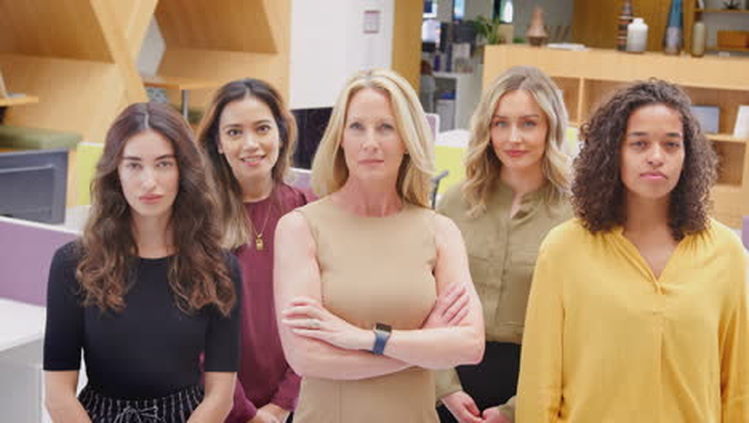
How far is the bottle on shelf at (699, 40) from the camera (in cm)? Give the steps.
Edges: (700, 20), (697, 56)
True size ≈ 30.1 cm
Size in pixels = √((700 - 697)² + (56 - 20)²) = 36 px
Focal length ≈ 930 px
Depth = focal length × true size / size in pixels = 930 × 30.1 / 36 = 777.6 cm
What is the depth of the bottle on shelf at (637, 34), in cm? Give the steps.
Edges: (638, 17), (636, 52)
True size ≈ 28.7 cm
Size in pixels = √((638 - 636)² + (52 - 17)²) = 35 px
Depth = focal length × true size / size in pixels = 930 × 28.7 / 35 = 762.6 cm
